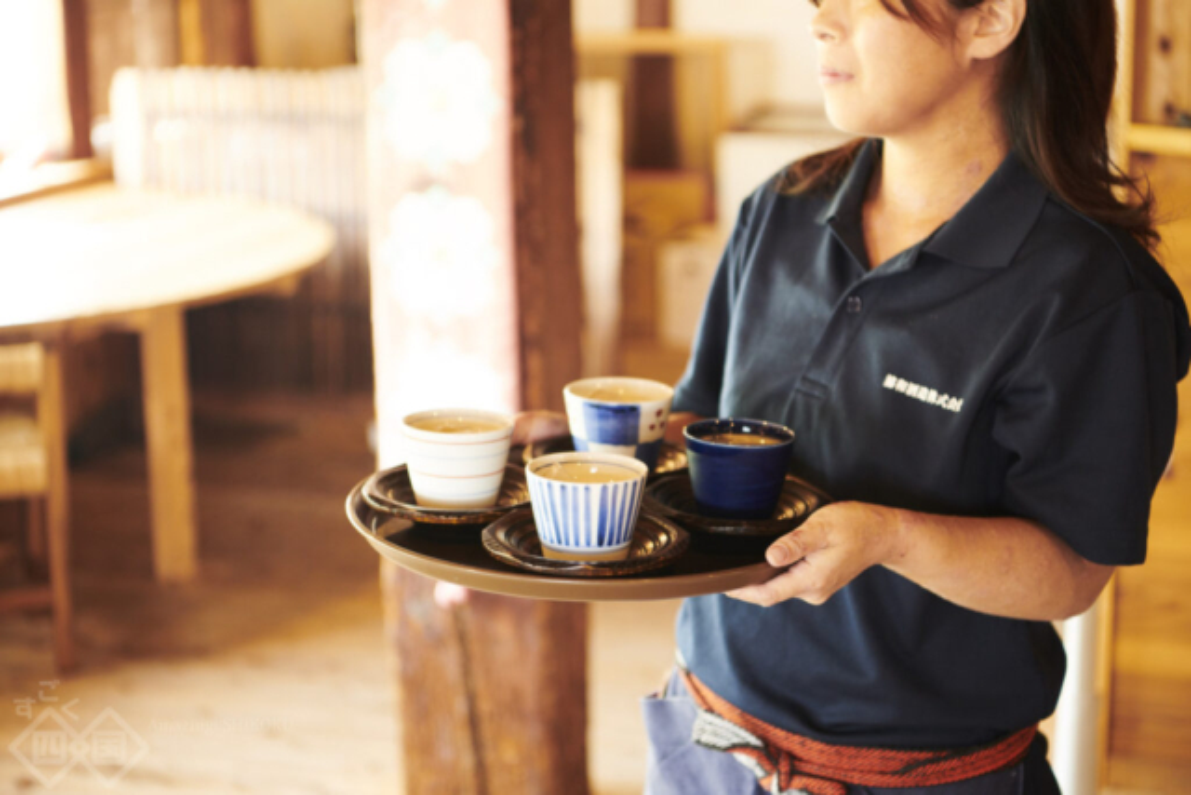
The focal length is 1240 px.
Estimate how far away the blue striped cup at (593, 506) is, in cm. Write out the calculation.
Endpoints: (525, 475), (647, 475)
Physical size ≈ 10.2 cm
Size in the image = 647 − 525 = 122 px
Depth = focal length × physical size ÷ size in the image = 1240 × 10.2 ÷ 122 = 103.7 cm
